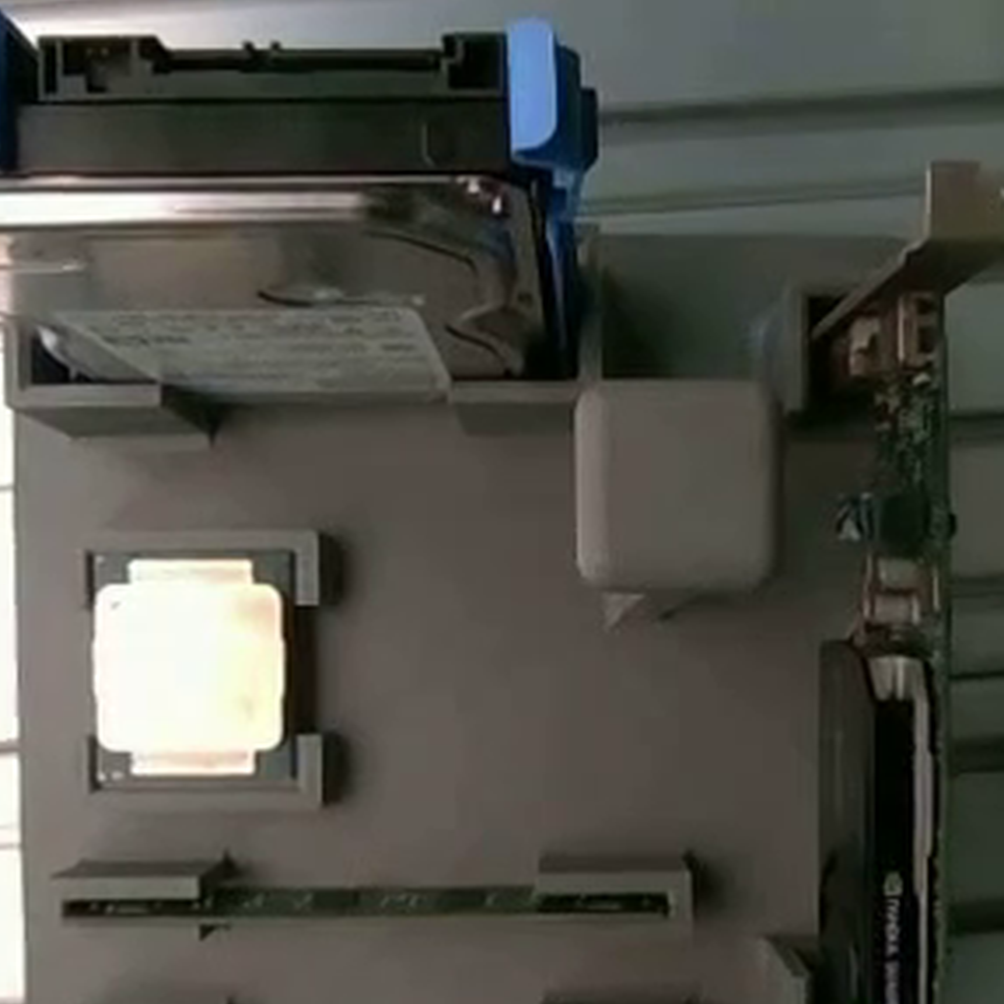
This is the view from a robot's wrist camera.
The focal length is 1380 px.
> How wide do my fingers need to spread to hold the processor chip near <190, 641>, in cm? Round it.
4cm.
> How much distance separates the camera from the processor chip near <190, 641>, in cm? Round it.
31cm.
